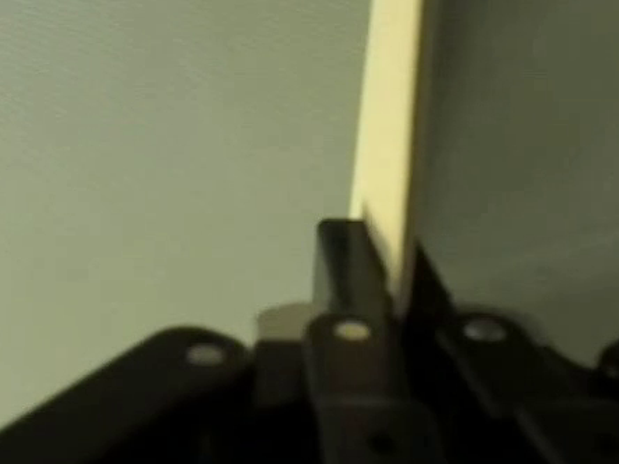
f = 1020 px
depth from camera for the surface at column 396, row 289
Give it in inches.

Roughly 5.8 inches.

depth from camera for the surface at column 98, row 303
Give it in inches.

Roughly 25.1 inches.

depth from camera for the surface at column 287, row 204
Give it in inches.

Roughly 25.7 inches.

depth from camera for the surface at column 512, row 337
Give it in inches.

Roughly 5.2 inches.

